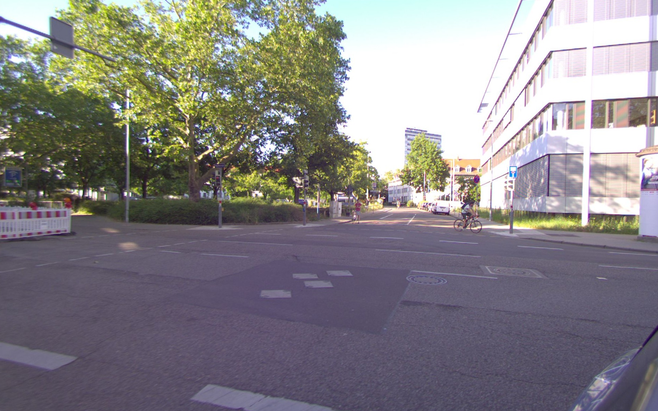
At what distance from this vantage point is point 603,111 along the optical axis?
2947cm

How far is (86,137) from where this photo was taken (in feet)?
93.5

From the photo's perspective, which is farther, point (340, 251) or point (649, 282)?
point (340, 251)

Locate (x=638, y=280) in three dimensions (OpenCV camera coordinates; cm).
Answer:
(610, 143, 700)

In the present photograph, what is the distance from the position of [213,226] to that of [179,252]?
33.5 ft

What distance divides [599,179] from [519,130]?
1364cm

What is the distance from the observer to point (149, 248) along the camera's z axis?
10315 mm

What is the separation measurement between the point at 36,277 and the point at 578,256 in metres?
13.4

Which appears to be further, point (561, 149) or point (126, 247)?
point (561, 149)

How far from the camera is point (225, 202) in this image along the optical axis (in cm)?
2272

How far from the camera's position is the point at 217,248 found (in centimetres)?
1053

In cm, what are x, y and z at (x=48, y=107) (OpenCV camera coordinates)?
(-1967, -664, 2427)

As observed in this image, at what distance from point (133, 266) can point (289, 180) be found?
25.6 m

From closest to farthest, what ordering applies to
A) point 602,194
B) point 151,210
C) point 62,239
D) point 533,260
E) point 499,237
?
point 533,260, point 62,239, point 499,237, point 151,210, point 602,194

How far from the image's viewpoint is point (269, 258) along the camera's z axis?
8722 mm

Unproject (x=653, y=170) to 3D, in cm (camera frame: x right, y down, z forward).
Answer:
(1440, -147, 1572)

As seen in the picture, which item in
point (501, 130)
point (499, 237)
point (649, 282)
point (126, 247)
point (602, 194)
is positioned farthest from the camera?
point (501, 130)

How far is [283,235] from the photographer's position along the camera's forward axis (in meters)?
14.8

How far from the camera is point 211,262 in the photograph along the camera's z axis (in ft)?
26.5

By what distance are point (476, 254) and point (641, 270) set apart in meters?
3.58

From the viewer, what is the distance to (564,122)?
1060 inches

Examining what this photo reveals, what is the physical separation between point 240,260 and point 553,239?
571 inches

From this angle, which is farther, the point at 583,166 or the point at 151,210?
the point at 583,166
